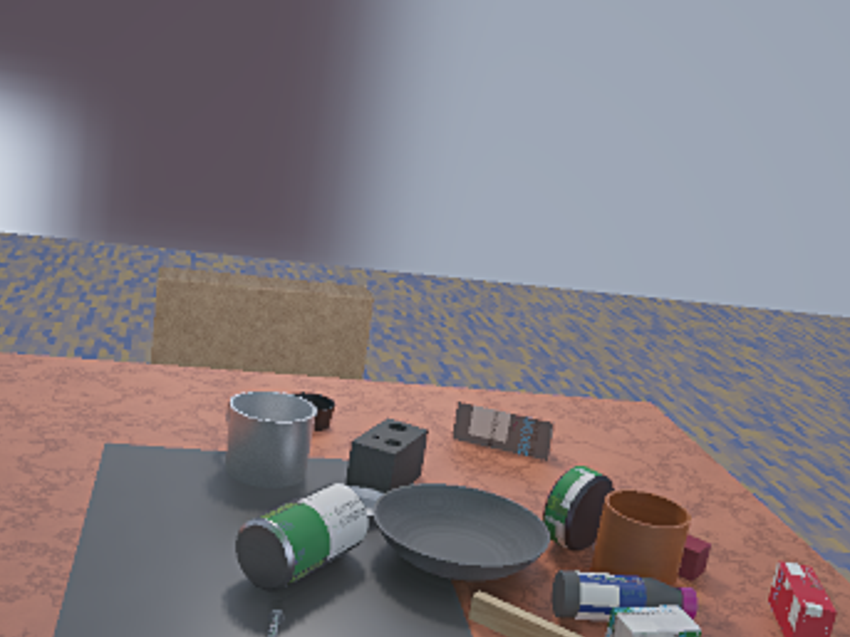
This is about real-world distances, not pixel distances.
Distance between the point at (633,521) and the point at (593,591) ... 8 cm
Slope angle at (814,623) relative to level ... 89 degrees
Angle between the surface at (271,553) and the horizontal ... 89 degrees
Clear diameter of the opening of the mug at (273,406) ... 9 cm
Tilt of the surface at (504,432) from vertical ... 0 degrees
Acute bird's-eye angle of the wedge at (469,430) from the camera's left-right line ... 14 degrees
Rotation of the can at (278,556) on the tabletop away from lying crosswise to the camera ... 58 degrees
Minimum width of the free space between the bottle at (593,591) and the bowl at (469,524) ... 2 cm
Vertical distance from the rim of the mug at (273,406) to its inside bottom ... 7 cm
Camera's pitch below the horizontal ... 15 degrees
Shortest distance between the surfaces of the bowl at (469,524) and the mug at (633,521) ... 5 cm
